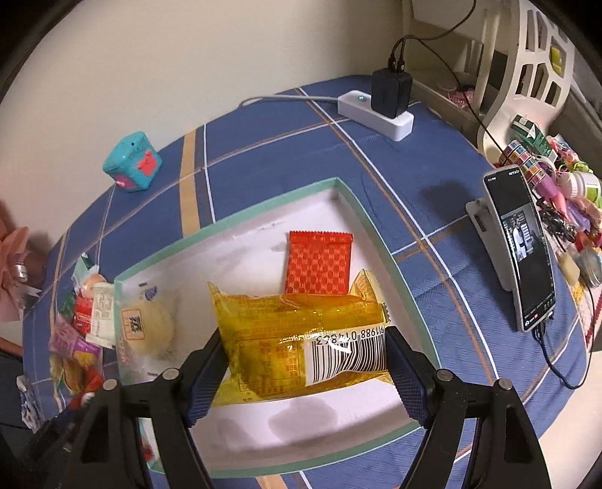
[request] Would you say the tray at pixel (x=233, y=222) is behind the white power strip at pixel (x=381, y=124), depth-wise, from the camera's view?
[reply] no
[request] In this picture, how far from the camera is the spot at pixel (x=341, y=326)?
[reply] Somewhere near 98 mm.
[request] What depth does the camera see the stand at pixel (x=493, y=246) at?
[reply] 190 mm.
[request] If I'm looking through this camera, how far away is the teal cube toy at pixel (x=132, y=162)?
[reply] Roughly 265 mm from the viewpoint.
